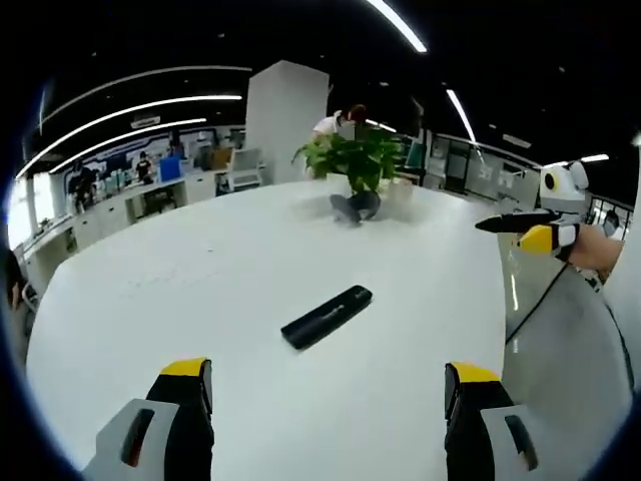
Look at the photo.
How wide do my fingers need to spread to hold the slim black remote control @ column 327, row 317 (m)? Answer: About 0.040 meters.
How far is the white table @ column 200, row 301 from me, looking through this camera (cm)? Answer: Looks like 30.0 centimeters.
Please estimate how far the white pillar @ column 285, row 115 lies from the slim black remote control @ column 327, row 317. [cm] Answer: Roughly 275.0 centimeters in a straight line.
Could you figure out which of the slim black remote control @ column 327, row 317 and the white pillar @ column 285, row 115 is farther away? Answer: Probably the white pillar.
